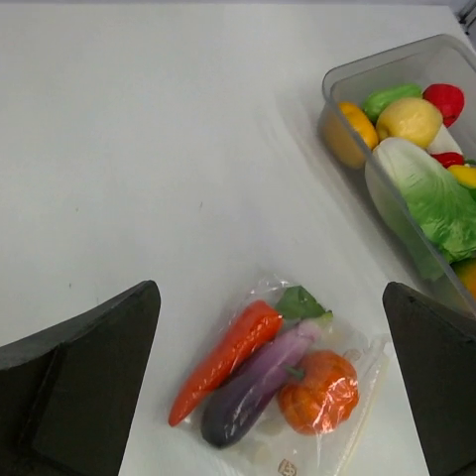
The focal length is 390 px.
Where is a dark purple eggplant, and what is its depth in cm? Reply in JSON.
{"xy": [234, 407], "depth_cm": 34.9}
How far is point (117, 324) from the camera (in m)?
0.109
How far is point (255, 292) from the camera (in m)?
0.434
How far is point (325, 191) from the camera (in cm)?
51.6
